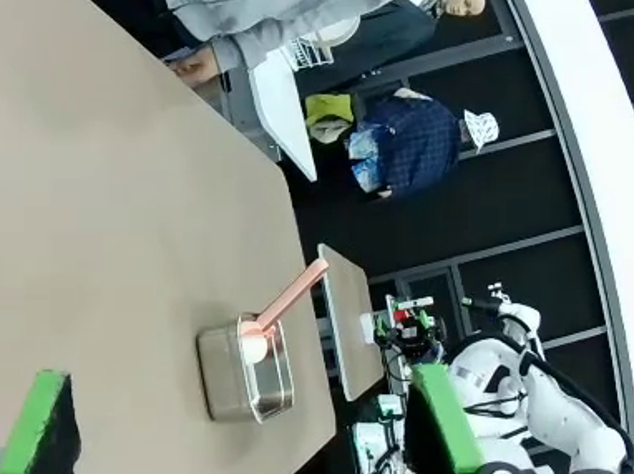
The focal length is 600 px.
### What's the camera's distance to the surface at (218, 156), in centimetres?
About 88.9 centimetres from the camera.

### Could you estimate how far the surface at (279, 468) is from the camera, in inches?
I'd estimate 32.5 inches.

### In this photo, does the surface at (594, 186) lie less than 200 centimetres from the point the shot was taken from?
No

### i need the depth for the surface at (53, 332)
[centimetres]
Around 40.8 centimetres.

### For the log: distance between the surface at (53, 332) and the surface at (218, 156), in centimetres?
About 52.0 centimetres.

